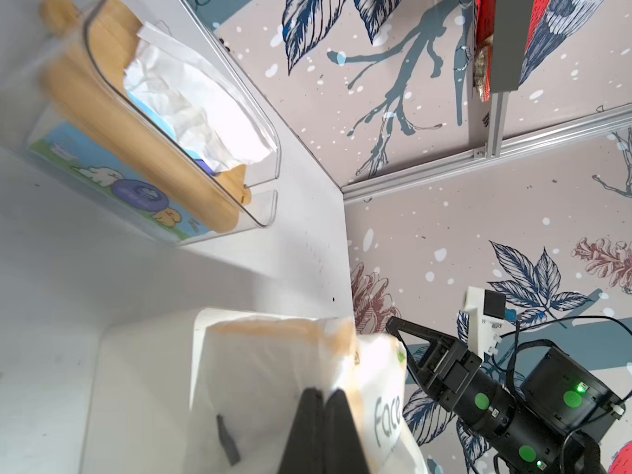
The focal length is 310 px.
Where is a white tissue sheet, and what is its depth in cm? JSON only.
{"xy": [171, 77], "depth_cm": 22.9}
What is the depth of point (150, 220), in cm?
27.9
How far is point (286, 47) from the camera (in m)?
0.552
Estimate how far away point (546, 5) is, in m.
0.524
